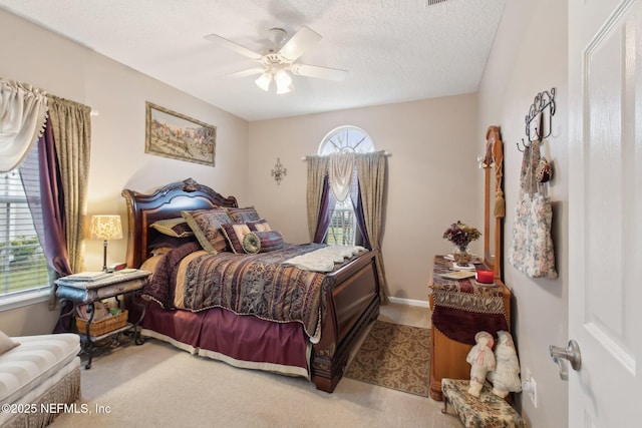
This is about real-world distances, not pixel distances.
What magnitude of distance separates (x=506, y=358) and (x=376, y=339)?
4.63 feet

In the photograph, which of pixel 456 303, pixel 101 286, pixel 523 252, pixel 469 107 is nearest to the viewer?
pixel 523 252

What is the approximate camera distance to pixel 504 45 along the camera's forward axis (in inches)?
85.4

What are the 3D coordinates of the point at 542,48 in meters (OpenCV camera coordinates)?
(1.07, -0.80, 1.37)

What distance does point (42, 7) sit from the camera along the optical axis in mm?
2188

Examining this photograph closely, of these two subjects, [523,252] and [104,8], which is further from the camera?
[104,8]

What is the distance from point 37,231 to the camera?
240 cm

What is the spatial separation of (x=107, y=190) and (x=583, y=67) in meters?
3.63

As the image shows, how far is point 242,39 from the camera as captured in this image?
8.44 ft

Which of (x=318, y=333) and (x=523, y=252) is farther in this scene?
(x=318, y=333)

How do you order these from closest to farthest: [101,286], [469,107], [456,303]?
[456,303] < [101,286] < [469,107]

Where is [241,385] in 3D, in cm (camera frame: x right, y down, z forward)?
(-60, 130, 214)

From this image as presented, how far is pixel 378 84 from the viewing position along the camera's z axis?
3473 mm

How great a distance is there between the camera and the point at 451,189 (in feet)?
12.5

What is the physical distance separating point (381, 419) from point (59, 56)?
395cm

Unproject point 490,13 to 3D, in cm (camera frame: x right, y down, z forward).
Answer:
(132, -156, 220)

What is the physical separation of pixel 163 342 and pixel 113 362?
438mm

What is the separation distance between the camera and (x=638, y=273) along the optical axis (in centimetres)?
49

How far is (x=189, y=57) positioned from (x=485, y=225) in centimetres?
343

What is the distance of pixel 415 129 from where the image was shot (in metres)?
3.99

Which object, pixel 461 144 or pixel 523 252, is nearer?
pixel 523 252

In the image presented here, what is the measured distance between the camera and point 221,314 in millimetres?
2512

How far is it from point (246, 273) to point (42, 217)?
1789 mm
